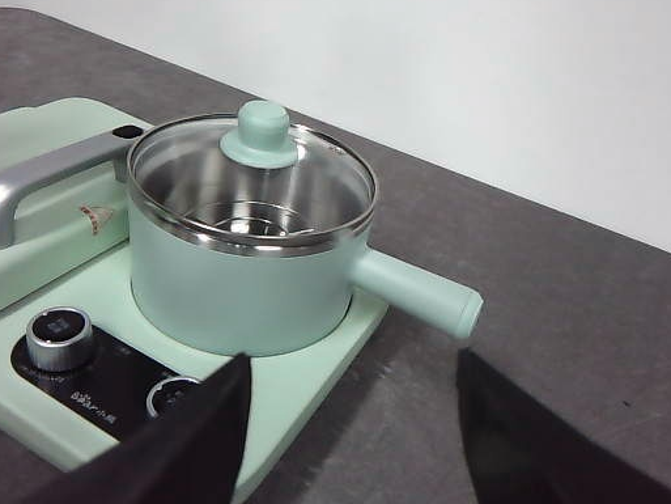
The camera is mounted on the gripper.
Please identify which of the steamer @ (245, 278) and pixel (632, 231) is nearest the camera.
steamer @ (245, 278)

How far is pixel (373, 368) from the steamer @ (245, 278)? Use centimetres. Just the number.
16.5

I need to know: is pixel (9, 452) nearer the camera than pixel (22, 60) is?
yes

Who's closer to the camera, pixel (251, 97) or pixel (319, 261)?
pixel (319, 261)

